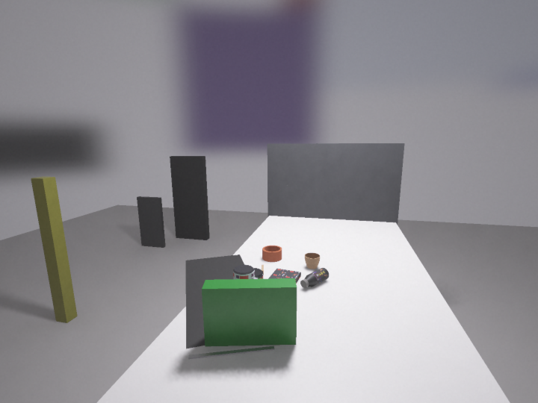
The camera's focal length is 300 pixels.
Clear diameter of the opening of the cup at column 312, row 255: 0.064 meters
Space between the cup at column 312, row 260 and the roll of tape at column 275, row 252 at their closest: 0.120 meters
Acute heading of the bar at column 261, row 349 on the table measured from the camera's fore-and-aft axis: 82 degrees
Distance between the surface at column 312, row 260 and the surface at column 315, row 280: 0.153 meters
